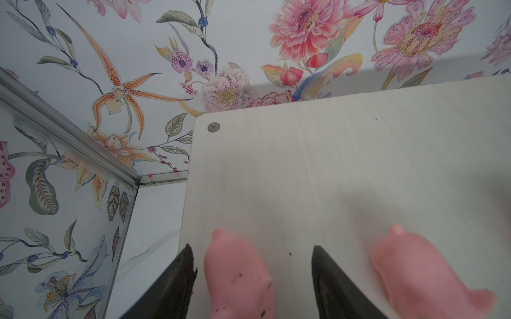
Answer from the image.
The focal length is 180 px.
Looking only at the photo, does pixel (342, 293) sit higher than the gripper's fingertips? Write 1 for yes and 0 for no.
0
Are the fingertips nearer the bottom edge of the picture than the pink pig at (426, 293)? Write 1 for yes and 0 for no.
0
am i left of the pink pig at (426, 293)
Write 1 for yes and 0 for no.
1
